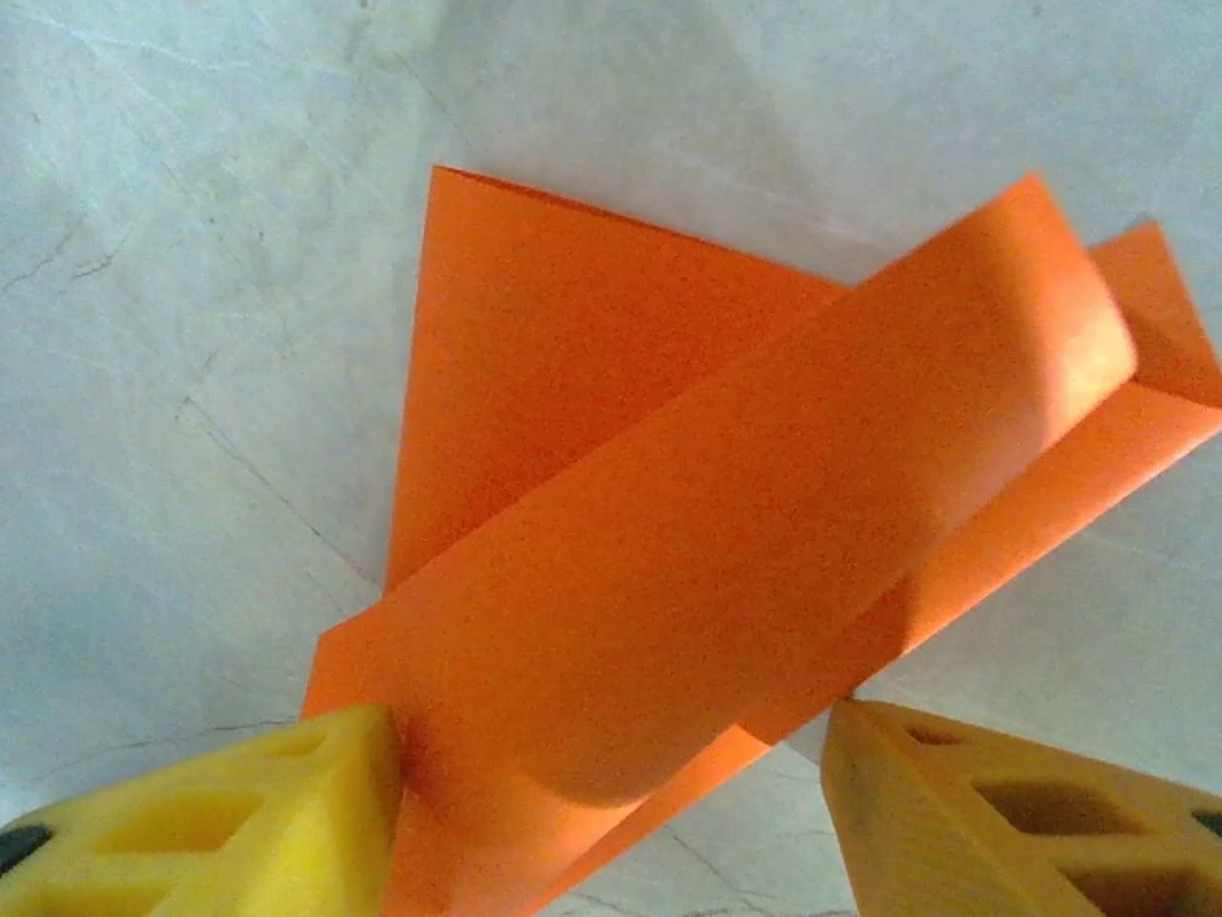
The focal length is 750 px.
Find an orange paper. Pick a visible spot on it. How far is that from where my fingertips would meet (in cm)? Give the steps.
Where the fingertips would meet: pixel (614, 744), depth ~ 9.3 cm
Orange paper: pixel (697, 469), depth ~ 7.1 cm
Forward = object depth - fingertip depth = 7.1 - 9.3 = -2.2 cm
Right of the fingertips ~ 0.8 cm
Down from the fingertips ~ -3.4 cm
Straight-line distance = sqrt(forward**2 + right**2 + down**2) = sqrt((-2.2)**2 + 0.8**2 + (-3.4)**2) = 4.1 cm
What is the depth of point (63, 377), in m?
0.129
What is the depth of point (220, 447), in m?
0.119
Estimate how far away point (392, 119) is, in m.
0.087
